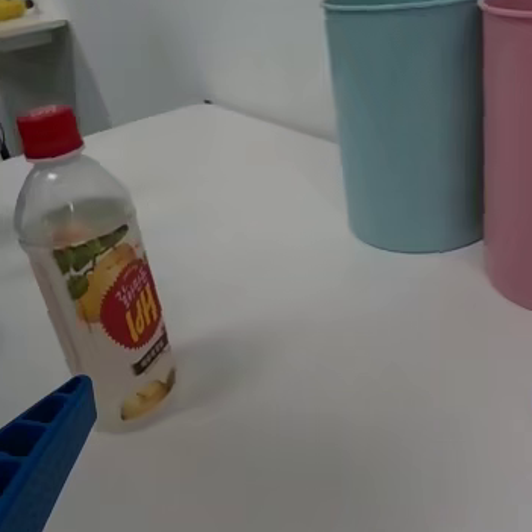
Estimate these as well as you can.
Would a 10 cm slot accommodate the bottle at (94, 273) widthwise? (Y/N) Y.
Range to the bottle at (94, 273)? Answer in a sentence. The depth is 33.6 cm.
